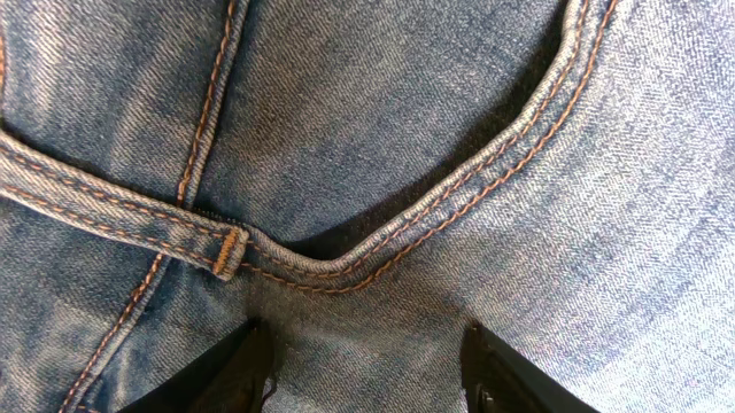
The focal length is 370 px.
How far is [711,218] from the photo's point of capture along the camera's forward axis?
91 mm

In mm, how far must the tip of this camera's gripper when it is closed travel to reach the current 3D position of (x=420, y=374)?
17

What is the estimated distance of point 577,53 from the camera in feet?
0.262

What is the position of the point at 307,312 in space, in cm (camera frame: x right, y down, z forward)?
(-1.5, 2.6, 9.2)

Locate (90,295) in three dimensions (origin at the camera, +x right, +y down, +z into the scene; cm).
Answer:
(-6.6, 2.1, 8.7)

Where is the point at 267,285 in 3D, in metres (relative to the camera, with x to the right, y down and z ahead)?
(-0.024, 0.019, 0.089)

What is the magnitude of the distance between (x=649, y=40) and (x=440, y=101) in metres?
0.048

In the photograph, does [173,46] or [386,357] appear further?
[386,357]

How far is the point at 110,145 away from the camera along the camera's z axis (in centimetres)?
7.8

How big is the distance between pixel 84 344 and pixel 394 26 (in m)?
0.103

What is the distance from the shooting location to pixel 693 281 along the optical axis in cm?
9.6

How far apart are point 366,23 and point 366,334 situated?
7.2 centimetres

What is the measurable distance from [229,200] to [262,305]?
1.06 inches

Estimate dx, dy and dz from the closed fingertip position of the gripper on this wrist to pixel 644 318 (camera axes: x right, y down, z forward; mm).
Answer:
(74, -5, 2)

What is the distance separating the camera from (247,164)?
83 mm

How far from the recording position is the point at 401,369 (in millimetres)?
96

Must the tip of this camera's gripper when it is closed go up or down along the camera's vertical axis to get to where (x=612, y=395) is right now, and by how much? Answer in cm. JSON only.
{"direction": "down", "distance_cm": 2.0}

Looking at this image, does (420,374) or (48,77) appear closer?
(48,77)

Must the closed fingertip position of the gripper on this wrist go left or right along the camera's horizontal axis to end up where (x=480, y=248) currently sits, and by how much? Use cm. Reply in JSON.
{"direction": "right", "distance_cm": 2.8}

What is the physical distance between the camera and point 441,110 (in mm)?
81

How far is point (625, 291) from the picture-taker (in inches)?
3.72

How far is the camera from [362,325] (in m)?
0.093

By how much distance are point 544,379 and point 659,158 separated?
0.195 ft

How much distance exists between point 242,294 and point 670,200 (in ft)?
0.345
